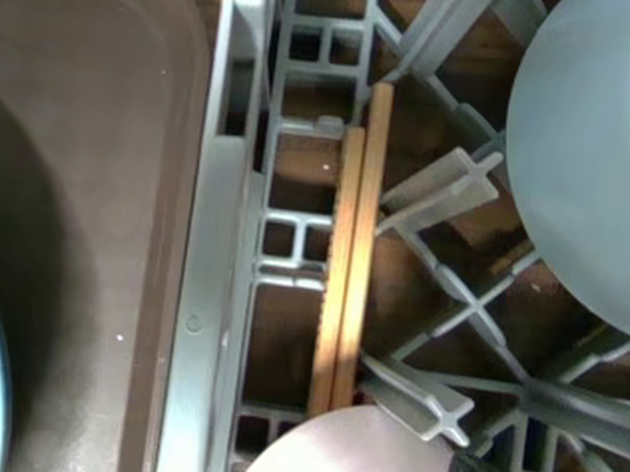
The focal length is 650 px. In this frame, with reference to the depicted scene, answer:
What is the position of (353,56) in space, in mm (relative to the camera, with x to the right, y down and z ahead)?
(12, -61, 233)

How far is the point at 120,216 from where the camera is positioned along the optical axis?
229 mm

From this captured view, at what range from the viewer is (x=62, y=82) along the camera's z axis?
232 mm

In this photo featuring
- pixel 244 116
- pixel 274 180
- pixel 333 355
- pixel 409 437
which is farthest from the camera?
pixel 274 180

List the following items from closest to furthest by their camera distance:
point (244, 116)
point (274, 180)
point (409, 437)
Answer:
point (244, 116) → point (409, 437) → point (274, 180)

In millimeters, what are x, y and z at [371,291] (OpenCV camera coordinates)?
(19, 20, 234)

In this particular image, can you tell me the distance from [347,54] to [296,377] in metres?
0.113

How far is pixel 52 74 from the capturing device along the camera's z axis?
23.2 centimetres

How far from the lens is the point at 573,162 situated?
0.566 feet

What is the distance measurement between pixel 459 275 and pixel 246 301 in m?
0.090

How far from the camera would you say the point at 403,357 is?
0.743 feet

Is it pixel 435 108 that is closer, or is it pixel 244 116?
pixel 244 116

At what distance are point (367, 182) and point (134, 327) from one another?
0.312 ft

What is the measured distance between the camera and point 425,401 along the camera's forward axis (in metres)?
0.144

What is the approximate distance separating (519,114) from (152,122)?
12.1 cm

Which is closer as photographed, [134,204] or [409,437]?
[409,437]

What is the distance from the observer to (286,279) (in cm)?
21.8

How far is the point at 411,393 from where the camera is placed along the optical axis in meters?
0.153

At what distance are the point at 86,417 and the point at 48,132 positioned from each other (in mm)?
107

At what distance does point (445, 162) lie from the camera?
0.518 ft

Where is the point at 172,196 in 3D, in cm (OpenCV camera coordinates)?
(-5.1, -1.5, 23.0)

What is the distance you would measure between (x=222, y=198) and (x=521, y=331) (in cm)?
13.9
